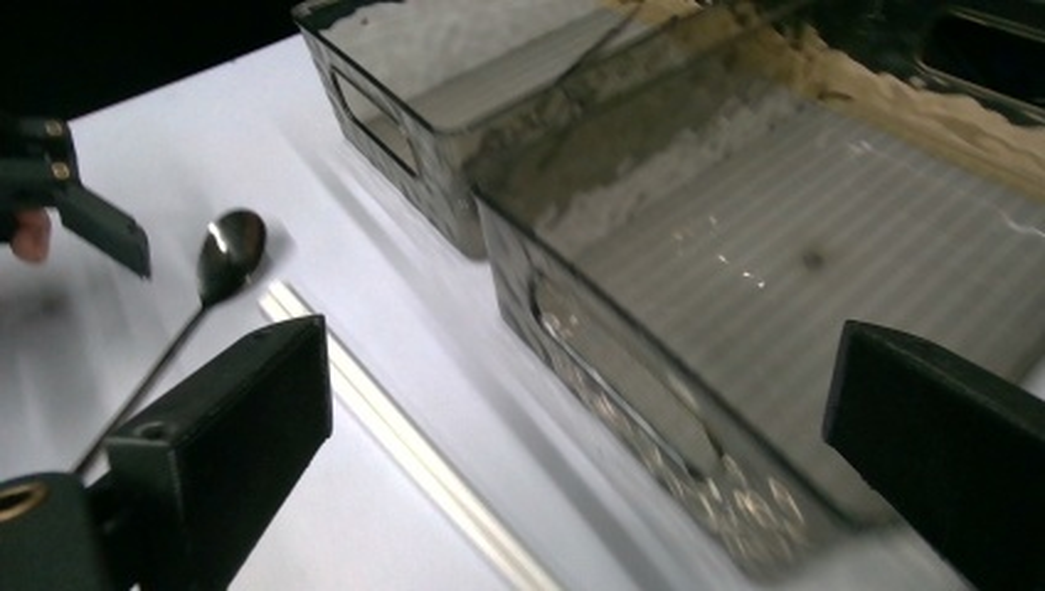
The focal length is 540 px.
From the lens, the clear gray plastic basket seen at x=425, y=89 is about 35.9 centimeters away.
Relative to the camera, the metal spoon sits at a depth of 26.2 centimeters.
